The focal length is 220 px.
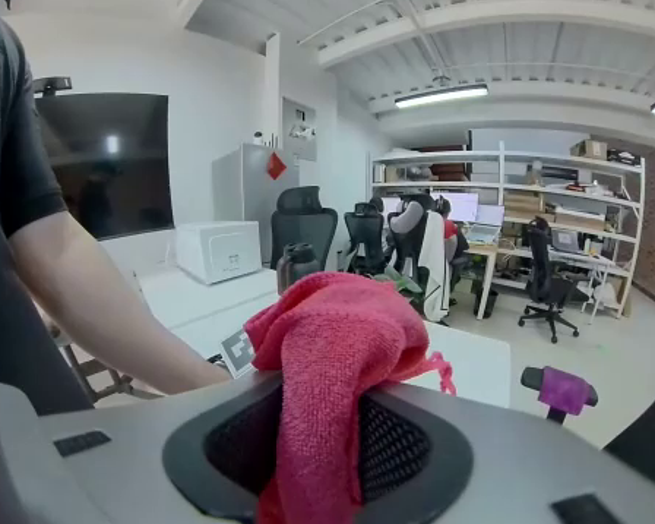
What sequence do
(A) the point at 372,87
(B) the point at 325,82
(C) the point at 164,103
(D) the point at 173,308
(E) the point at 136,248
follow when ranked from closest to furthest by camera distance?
(D) the point at 173,308 < (C) the point at 164,103 < (E) the point at 136,248 < (B) the point at 325,82 < (A) the point at 372,87

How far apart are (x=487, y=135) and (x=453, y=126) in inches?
38.38

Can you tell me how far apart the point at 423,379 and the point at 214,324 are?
59.3 cm

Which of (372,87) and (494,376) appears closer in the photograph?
(494,376)

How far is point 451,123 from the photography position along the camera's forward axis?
2959 millimetres

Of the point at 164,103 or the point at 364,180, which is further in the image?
the point at 364,180

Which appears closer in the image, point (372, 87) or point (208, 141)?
point (208, 141)

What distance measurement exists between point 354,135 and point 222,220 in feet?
7.821

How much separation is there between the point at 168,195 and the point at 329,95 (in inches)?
90.77

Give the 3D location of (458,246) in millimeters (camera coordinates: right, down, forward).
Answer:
(1114, -133, 1730)

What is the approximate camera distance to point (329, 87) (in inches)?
90.15

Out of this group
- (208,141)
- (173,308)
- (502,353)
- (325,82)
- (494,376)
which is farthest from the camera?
(325,82)

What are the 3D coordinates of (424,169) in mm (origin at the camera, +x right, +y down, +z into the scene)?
(1911, -1823, 3972)

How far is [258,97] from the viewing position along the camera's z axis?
1825 mm

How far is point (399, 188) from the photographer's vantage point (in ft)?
11.110

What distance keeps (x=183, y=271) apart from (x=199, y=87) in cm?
155.9

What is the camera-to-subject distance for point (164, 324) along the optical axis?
598 millimetres

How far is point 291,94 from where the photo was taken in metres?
1.891

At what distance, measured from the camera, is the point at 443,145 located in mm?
4117

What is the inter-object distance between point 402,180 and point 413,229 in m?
2.242

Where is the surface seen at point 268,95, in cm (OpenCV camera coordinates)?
(-57.1, -163.4, 183.5)

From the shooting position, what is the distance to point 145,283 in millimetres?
940

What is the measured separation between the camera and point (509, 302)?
7.426ft
